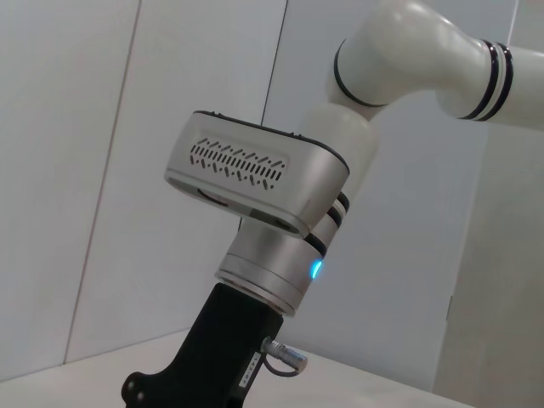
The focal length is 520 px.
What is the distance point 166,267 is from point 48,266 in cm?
23.2

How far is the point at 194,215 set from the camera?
2.656 ft

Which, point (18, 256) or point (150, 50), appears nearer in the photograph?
point (18, 256)

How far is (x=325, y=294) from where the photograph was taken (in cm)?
91.5

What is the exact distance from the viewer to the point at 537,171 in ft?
4.79

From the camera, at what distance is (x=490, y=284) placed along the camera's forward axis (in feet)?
4.85

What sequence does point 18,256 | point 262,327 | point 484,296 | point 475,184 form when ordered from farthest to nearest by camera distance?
1. point 484,296
2. point 475,184
3. point 18,256
4. point 262,327

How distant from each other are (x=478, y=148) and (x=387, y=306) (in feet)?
0.98

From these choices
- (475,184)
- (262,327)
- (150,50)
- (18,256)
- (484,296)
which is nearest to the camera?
(262,327)

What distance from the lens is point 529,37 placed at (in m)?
1.45

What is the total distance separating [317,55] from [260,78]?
0.354ft

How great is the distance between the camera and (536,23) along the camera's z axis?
1.44 m

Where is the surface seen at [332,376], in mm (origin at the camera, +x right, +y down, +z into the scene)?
(103, 263, 803)

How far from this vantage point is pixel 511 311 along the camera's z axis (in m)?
1.47

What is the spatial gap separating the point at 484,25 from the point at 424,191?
27.5 cm

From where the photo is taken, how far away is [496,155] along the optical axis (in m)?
1.48

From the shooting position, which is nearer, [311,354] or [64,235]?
[64,235]

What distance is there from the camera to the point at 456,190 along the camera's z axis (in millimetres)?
848

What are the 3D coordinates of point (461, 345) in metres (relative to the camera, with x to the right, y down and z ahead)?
(0.562, 0.399, 1.499)

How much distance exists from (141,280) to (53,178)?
0.23 meters

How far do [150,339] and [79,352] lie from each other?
156 mm

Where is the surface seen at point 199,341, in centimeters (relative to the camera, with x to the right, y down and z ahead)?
(-4.7, 9.5, 36.5)

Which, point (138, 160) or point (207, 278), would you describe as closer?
point (138, 160)
